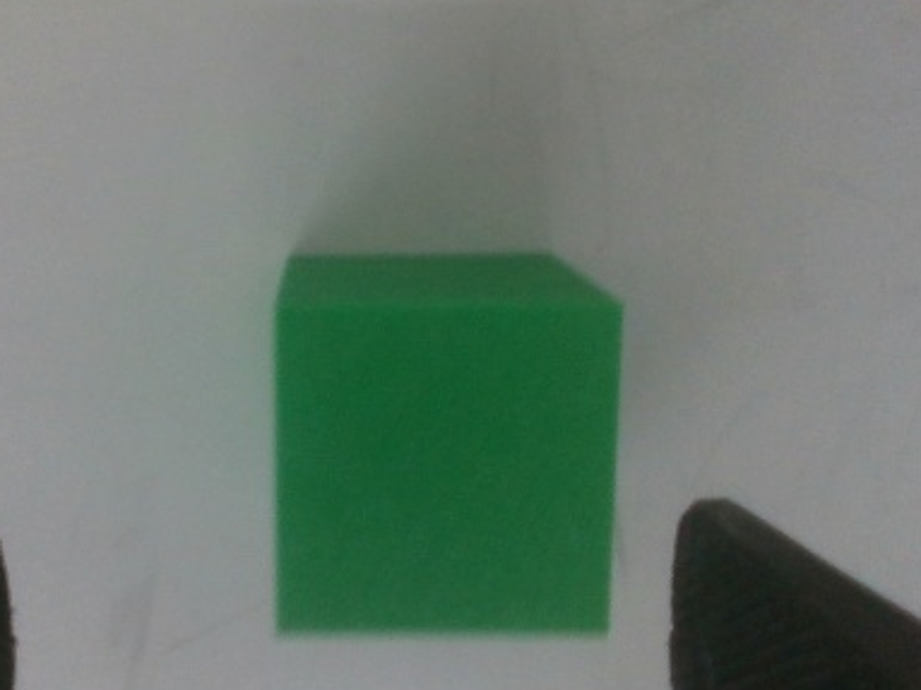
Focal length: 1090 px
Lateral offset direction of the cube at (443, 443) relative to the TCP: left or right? Right.
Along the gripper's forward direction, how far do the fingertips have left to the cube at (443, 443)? Approx. 1.5 inches.
